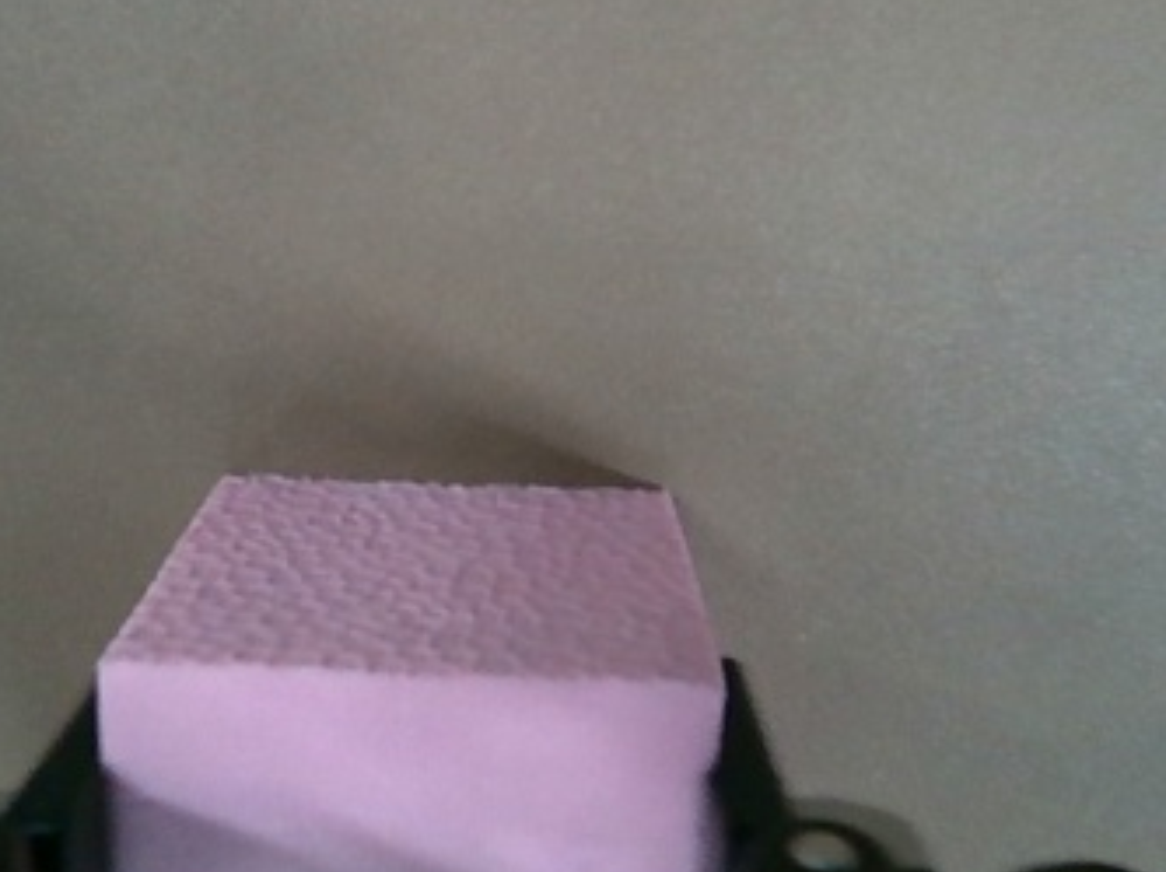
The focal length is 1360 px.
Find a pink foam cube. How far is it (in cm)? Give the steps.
Pixel: (414, 716)
Edge pixels: (113, 782), (702, 782)
Apparent size = 702 - 113 = 589 px
Real size ≈ 5.5 cm
Distance = focal length · real size / apparent size = 1360 · 5.5 / 589 = 12.7 cm
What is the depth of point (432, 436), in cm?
18.3
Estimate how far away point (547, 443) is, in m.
0.18
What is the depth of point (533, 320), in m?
0.18
